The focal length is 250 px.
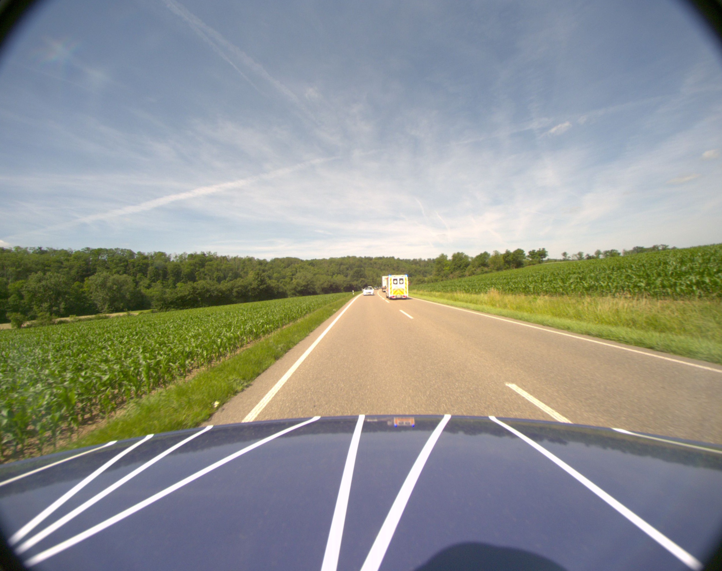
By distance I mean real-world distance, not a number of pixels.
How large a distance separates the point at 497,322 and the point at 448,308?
7016mm

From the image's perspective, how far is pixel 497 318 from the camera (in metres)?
11.6

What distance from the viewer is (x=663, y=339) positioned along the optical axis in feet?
20.6

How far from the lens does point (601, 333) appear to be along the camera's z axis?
6930 mm

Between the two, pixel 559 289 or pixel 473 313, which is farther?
pixel 559 289

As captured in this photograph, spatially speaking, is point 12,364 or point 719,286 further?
point 12,364

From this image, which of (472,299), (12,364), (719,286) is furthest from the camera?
(472,299)

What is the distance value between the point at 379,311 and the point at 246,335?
25.9 ft

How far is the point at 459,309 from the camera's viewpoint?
1594cm

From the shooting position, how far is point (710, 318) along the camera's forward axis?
21.6 feet

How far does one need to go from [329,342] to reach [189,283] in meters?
88.1

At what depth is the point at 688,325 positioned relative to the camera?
6617 mm

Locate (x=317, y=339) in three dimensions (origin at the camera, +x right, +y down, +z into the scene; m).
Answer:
(-1.47, 1.64, 8.21)

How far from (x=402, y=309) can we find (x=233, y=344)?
444 inches

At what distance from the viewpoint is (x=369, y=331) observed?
370 inches

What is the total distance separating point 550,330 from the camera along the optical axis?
27.6ft

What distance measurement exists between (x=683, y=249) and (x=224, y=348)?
46100 mm

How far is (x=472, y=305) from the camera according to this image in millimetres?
16442

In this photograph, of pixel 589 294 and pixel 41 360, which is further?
pixel 589 294

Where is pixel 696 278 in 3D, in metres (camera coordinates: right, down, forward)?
(13.81, -0.41, 10.48)

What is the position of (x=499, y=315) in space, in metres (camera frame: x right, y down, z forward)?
(6.40, 1.27, 11.83)

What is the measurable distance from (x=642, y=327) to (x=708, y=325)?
3.86ft

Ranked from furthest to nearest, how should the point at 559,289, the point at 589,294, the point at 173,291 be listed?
the point at 173,291 > the point at 559,289 > the point at 589,294
